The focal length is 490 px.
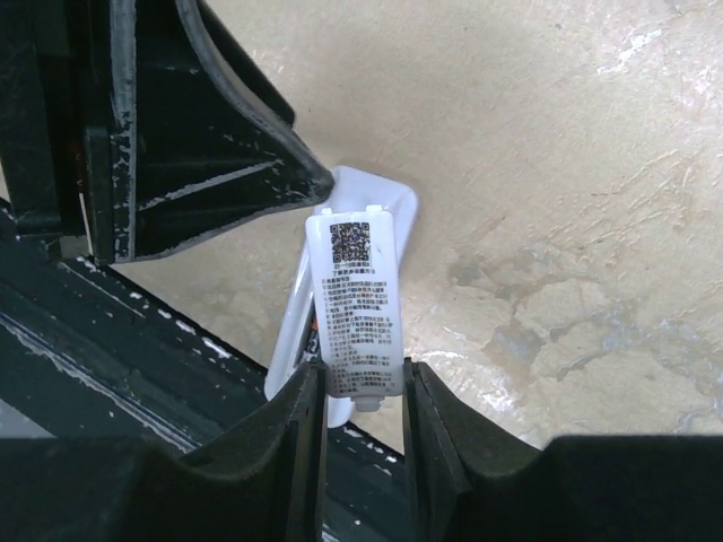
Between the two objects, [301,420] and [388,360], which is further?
[388,360]

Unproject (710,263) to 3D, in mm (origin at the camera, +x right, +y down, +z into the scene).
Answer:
(164, -3, 225)

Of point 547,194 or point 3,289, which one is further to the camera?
point 3,289

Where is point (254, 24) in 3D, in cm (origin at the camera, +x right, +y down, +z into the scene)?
(-5.4, -12.6, 25.2)

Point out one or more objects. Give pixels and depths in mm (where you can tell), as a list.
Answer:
- remote control (384,198)
- white battery cover (355,298): 136 mm

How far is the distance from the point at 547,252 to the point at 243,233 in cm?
15.9

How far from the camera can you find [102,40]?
105 millimetres

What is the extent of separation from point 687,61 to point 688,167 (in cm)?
4.7

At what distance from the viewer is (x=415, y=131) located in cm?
24.3

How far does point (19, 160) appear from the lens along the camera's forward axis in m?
0.114

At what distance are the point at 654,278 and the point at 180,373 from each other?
258 mm

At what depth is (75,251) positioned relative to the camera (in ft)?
0.439

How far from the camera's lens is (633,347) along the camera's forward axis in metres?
0.237

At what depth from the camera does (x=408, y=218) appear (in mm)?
241

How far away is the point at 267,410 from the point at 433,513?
0.125 feet

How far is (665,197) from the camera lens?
0.225 metres

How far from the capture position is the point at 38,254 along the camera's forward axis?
0.295 meters
